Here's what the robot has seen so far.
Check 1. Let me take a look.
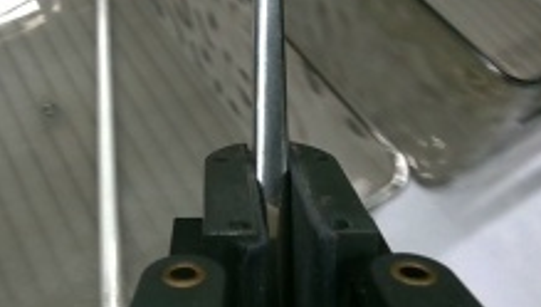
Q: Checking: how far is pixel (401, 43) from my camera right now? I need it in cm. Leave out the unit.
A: 22.1
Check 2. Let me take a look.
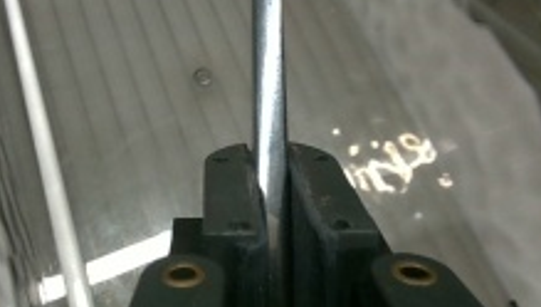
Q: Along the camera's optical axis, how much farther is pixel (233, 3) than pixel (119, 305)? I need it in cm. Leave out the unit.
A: 5.7
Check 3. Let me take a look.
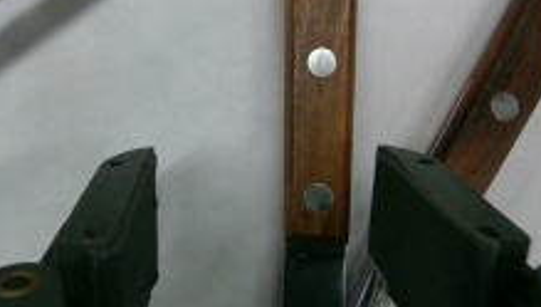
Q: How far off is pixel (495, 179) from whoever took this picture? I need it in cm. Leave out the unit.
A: 12.6
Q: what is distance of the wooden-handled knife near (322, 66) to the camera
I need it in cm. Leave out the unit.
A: 11.2
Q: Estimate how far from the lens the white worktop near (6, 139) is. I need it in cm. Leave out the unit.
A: 11.3
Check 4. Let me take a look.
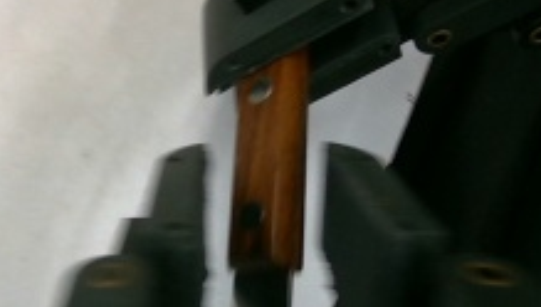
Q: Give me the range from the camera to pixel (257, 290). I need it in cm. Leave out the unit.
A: 9.0
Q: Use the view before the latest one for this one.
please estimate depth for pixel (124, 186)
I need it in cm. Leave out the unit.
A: 8.2
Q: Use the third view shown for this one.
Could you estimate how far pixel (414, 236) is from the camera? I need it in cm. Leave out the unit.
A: 8.5
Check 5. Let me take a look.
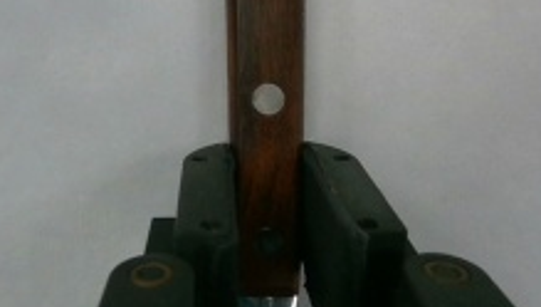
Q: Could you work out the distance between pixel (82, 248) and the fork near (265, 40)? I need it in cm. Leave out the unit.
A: 5.8
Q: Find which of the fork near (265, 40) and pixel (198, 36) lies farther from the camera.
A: pixel (198, 36)
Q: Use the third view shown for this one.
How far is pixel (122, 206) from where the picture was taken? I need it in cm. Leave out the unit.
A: 7.7
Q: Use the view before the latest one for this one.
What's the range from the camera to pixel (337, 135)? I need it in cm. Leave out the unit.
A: 17.5
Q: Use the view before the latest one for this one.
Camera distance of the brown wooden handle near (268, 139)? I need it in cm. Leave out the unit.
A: 9.2
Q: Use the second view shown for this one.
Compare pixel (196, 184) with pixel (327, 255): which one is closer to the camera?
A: pixel (327, 255)
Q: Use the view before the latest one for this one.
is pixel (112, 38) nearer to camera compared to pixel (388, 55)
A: no
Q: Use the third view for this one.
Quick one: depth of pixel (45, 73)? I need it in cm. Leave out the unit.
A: 11.5
